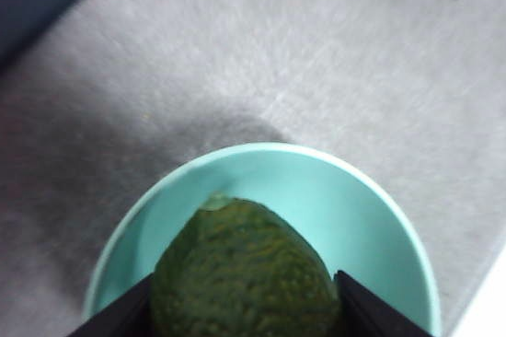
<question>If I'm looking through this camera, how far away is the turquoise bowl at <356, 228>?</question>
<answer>171mm.</answer>
